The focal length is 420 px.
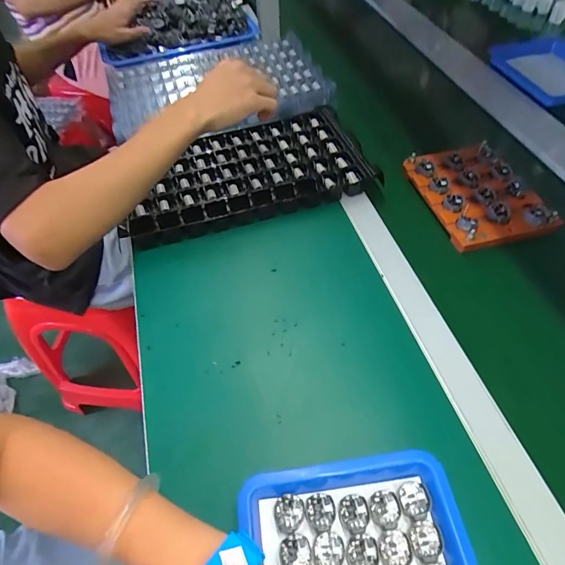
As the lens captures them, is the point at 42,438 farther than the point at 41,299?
No

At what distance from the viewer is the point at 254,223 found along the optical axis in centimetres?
56.3

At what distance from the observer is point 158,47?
82.6cm

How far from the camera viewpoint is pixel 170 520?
0.286 metres

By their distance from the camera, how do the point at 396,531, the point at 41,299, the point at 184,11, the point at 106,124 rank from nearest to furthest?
the point at 396,531, the point at 41,299, the point at 184,11, the point at 106,124

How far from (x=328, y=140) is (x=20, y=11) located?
0.921m

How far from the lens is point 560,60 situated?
817mm

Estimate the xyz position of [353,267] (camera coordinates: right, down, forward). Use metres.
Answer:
(0.096, -0.020, 0.557)

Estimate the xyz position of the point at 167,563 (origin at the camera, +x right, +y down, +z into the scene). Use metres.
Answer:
(-0.075, 0.184, 0.269)

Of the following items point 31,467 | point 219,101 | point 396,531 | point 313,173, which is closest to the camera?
point 31,467

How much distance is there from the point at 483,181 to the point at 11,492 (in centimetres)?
63.5

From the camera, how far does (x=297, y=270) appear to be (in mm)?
529

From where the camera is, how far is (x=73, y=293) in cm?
71.9

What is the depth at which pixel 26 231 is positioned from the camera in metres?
0.436

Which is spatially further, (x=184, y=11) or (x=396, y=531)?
(x=184, y=11)

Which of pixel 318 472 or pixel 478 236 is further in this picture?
pixel 478 236

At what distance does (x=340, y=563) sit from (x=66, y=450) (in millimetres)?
228

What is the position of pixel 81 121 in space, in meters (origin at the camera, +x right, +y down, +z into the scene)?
(-0.563, -0.451, 1.178)

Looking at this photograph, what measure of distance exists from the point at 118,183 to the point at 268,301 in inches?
8.41

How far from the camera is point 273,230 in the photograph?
21.90 inches

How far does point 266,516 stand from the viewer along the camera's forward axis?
1.122 feet

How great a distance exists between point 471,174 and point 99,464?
0.579 metres
